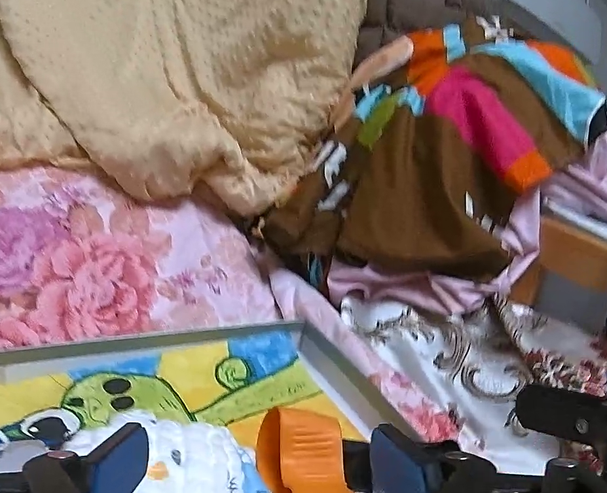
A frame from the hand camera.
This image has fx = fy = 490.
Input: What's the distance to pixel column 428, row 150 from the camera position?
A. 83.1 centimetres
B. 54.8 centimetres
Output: B
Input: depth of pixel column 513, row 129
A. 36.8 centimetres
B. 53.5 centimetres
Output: B
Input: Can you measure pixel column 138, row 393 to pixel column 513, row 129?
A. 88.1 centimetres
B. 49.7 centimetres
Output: B
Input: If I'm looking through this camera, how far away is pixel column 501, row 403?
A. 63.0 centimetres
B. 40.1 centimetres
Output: B
